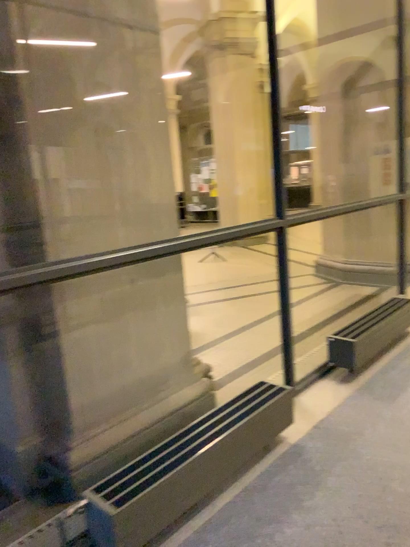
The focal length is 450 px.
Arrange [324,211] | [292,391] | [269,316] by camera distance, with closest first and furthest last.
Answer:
1. [292,391]
2. [324,211]
3. [269,316]

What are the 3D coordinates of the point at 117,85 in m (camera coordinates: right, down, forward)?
(-0.45, -0.94, 2.33)

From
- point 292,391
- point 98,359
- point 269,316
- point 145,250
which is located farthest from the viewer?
point 269,316

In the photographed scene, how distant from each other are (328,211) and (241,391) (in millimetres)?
1398

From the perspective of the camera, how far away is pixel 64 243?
2158 millimetres

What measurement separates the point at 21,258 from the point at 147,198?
77 centimetres

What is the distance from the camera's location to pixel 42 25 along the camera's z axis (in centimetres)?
200

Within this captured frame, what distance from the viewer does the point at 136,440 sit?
2443 mm

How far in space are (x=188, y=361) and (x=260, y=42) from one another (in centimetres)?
198

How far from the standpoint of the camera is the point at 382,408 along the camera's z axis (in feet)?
8.75

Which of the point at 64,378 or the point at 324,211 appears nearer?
the point at 64,378

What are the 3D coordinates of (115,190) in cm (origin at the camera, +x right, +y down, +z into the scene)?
(-46, -40, 236)

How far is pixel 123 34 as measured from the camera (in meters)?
2.34

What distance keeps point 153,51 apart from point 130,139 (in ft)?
1.70

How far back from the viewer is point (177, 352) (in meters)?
2.80

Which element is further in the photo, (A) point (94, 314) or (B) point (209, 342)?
(B) point (209, 342)

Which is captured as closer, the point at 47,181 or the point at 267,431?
the point at 47,181

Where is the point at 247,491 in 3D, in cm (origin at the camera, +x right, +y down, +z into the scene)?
(20, 102, 206)

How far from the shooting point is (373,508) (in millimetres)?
1894

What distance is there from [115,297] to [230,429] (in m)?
0.89

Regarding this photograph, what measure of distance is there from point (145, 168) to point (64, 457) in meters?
1.53

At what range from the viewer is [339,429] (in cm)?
248

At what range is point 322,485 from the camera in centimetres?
206
